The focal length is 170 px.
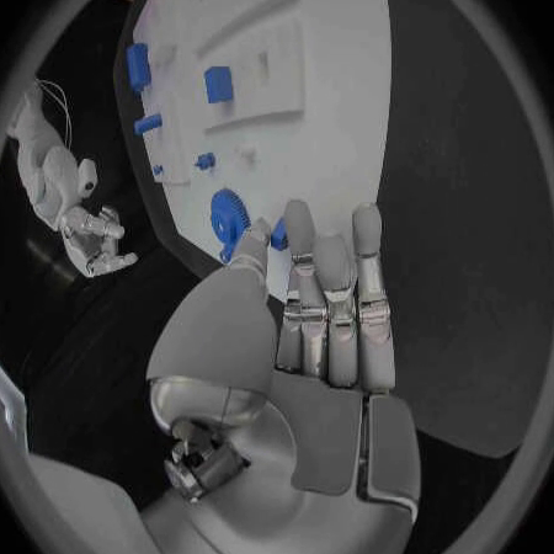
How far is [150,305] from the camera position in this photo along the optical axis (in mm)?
715

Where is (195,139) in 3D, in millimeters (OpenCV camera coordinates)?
(-94, -128, 158)

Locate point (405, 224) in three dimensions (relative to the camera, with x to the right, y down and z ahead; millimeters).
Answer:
(86, -28, 91)

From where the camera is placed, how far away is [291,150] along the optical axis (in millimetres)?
111

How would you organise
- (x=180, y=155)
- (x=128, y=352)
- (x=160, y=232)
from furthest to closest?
(x=128, y=352)
(x=160, y=232)
(x=180, y=155)

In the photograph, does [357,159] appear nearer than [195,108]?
Yes

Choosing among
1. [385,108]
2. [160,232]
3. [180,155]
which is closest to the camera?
[385,108]

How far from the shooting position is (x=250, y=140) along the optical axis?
0.410 feet

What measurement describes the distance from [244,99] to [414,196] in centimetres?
12.9

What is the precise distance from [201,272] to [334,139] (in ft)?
0.964

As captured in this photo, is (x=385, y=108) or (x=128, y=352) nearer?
(x=385, y=108)

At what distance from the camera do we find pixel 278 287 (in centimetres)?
19.2

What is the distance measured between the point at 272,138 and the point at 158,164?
0.232 meters

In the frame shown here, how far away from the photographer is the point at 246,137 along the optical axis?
0.124m

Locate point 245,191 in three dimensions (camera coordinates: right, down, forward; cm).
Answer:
(-3.1, -6.8, 15.8)

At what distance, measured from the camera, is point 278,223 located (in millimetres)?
134

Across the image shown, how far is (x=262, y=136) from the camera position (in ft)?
0.382

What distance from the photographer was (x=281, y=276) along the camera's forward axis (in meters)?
0.183

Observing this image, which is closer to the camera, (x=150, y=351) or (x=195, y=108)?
(x=195, y=108)

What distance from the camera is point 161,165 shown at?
21.1 centimetres

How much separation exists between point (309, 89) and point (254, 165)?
0.072 meters

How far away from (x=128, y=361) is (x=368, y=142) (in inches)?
36.08

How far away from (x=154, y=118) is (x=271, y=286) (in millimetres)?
233
